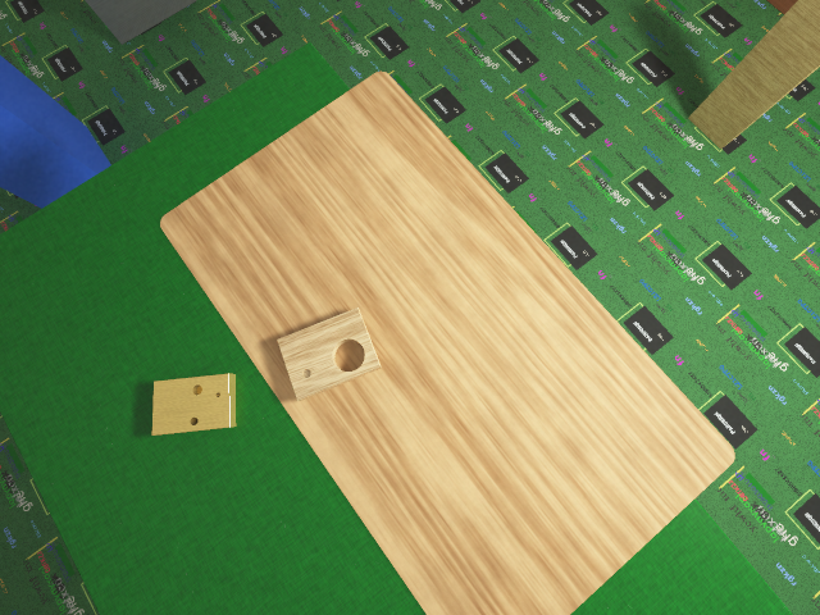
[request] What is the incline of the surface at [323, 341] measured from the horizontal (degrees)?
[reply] ~0°.
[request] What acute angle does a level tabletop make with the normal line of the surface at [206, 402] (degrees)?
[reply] ~90°.
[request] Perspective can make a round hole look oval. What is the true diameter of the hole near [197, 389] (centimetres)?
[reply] ~1.1 centimeters.
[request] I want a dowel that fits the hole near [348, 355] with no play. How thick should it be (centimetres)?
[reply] ~3.8 centimeters.
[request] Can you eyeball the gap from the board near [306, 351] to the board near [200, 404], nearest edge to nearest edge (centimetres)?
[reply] ~6.4 centimeters.
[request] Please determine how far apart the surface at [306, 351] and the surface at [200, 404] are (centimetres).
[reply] ~13.4 centimeters.
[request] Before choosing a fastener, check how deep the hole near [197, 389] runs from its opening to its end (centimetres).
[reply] ~0.9 centimeters.
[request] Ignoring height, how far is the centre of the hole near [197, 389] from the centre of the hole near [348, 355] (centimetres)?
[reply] ~17.9 centimeters.
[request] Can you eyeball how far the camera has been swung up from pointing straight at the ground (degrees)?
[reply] ~13°.
